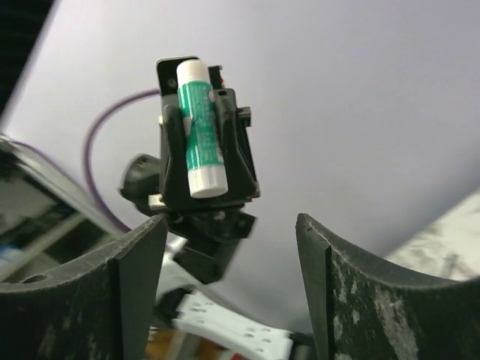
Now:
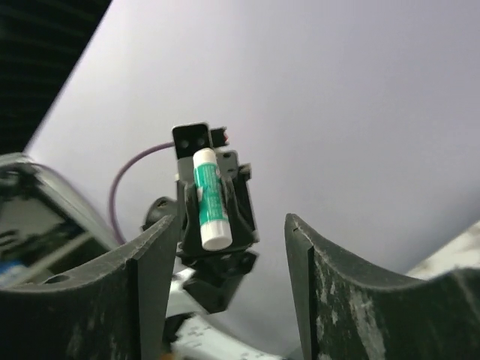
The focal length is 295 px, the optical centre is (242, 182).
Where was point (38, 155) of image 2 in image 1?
[15, 132]
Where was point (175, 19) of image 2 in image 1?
out of view
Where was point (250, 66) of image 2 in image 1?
[244, 21]
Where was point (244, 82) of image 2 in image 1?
[237, 40]
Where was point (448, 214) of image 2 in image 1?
[457, 175]
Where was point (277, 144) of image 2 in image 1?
[275, 108]
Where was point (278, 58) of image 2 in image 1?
[275, 10]
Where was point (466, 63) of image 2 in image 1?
out of view
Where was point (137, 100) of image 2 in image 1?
[120, 65]
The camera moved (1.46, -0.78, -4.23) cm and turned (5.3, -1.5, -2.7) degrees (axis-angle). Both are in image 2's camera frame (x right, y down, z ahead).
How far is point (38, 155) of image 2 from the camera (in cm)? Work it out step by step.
Match in image 1: (15, 132)
Lens distortion: small
Corrected for the turn = (15, 132) rotated by (-5.3, 1.5, 2.7) degrees = (32, 150)
Shift in x = 32 − 38 = -6 px, too small to triangulate
Estimated depth ≈ 81.4 cm
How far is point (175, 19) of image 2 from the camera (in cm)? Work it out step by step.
Match in image 1: out of view, so can't triangulate
Estimated depth ≈ 63.8 cm
